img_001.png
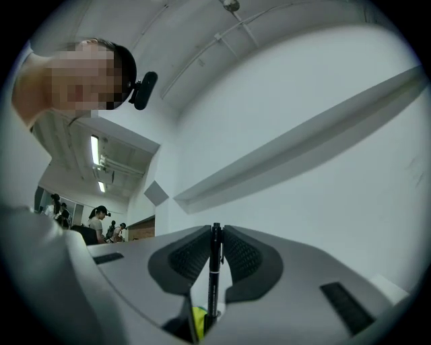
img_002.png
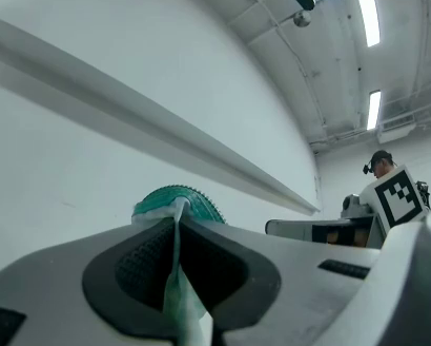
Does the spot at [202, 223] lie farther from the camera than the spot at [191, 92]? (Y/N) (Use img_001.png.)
N
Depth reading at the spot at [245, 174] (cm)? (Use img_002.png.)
135.7 cm
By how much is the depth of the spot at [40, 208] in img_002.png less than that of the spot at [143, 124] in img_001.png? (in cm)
73.7 cm
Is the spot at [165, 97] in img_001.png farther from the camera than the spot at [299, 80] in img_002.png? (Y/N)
N
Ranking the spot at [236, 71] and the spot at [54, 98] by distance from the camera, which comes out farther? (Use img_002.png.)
the spot at [236, 71]
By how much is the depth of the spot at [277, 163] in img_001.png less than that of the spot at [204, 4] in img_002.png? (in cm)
56.3 cm
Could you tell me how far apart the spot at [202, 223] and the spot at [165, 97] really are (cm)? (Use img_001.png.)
208.9 cm
